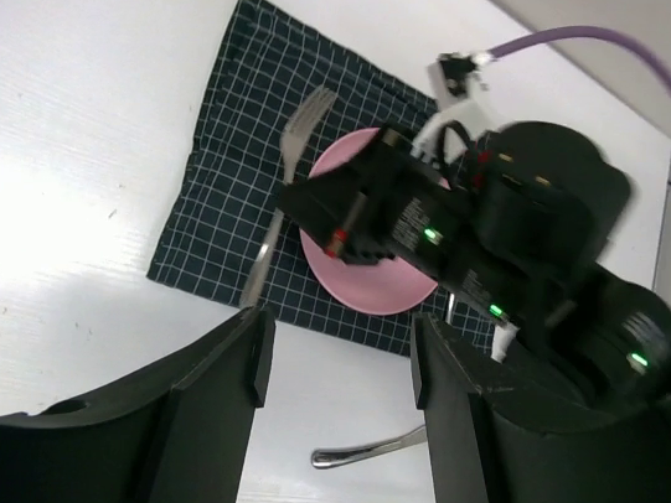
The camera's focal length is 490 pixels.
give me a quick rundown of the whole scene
A pink plate and a fork sit on a dark cloth with a light grid pattern, on a white surface. A black robot arm with green lights and a purple cable reaches over the plate, and another metal utensil lies off the cloth near the bottom. Two dark gripper fingers show at the bottom edge.
Estimate the distance from the camera to the spot at pixel (93, 164). Roughly is fine.
~42 centimeters
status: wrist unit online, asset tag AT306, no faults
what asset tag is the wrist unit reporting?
AT306
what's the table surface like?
It's a plain white or light-coloured tabletop.
So which is further, the spot at pixel (510, 96) or the mat at (211, 211)?
the spot at pixel (510, 96)
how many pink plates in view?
One
